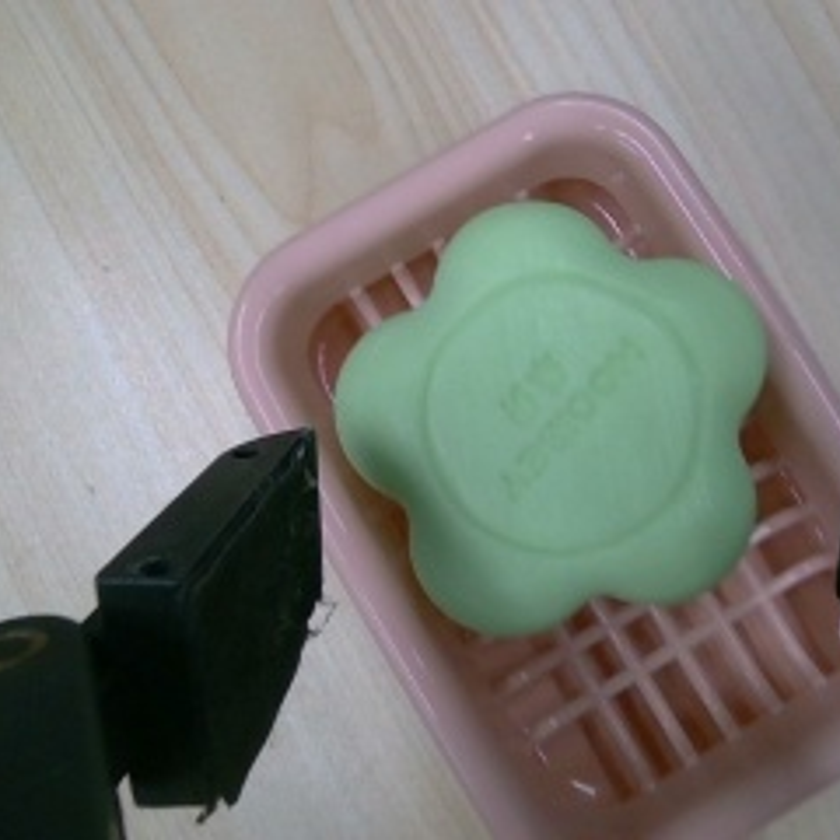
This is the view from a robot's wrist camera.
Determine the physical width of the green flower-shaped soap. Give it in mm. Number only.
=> 58
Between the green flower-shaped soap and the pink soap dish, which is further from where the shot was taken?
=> pink soap dish
